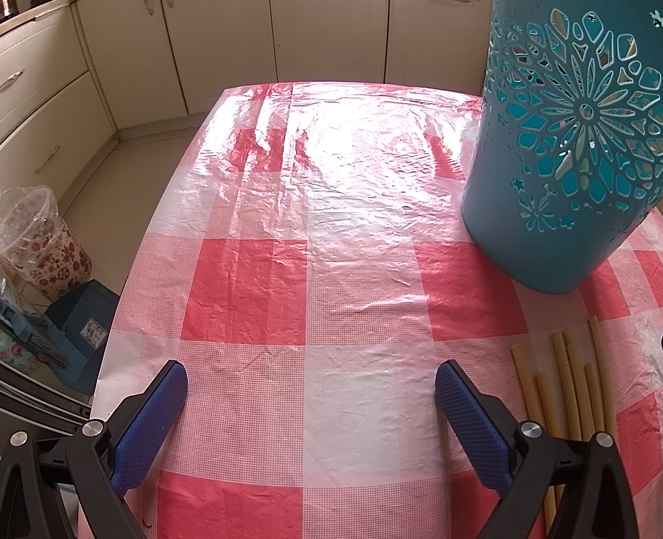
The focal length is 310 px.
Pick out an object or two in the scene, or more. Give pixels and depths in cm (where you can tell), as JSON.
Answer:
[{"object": "plastic liner", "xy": [44, 243]}, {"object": "blue dustpan", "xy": [78, 333], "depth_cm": 53.6}, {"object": "red-and-white checked tablecloth", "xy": [312, 273], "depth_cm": 14.3}, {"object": "tall teal perforated basket", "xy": [581, 119]}]

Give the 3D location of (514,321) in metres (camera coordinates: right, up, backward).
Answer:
(0.092, -0.025, -0.132)

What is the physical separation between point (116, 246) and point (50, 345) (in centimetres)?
41.1

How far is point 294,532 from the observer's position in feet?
0.253

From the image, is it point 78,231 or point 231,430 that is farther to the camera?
point 78,231

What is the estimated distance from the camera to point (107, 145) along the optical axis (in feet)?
3.193

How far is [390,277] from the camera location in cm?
14.4

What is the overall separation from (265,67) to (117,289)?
85.3 cm

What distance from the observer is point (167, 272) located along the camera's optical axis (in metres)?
0.136

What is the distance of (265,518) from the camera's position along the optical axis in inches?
3.13

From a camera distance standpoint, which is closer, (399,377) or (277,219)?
(399,377)

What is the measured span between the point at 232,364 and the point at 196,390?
19mm

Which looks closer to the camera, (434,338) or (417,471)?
(417,471)

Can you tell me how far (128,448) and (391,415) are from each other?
9.1 centimetres

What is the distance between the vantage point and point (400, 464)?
3.73 inches

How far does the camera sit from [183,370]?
10.4cm

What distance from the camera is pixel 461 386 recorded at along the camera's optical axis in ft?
0.299

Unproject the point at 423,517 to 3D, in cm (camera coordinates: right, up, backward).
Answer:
(3.6, -9.0, -8.1)
